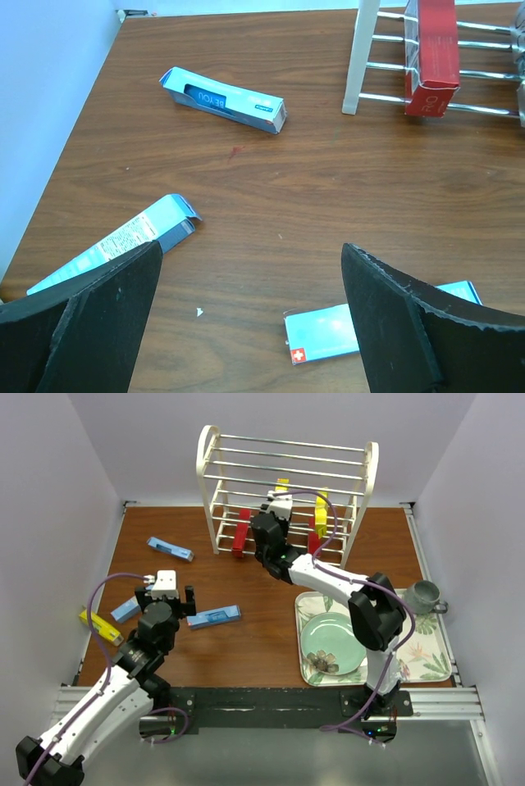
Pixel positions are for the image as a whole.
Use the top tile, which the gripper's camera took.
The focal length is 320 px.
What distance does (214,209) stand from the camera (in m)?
0.359

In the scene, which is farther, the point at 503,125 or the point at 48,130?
the point at 48,130

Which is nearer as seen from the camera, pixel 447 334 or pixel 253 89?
pixel 447 334

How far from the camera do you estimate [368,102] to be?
0.417 meters

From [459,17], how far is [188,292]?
55.5cm

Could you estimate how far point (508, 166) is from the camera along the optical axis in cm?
35.5

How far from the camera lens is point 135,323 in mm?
120

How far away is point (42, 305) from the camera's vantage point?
7.9 cm

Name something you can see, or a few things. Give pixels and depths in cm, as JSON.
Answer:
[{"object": "table", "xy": [287, 188], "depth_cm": 36.4}]

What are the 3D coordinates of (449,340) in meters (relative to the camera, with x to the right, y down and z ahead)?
(0.036, 0.028, 0.062)

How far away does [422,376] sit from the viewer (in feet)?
0.241

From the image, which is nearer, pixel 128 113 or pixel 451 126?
pixel 451 126

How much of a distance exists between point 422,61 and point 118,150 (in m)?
0.376

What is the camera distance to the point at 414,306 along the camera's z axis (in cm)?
7.9

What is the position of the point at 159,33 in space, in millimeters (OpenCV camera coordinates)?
(-183, -279, 530)

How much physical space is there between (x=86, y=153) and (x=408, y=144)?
0.408 m

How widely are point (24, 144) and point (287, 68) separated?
1.200ft

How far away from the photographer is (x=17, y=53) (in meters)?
0.395
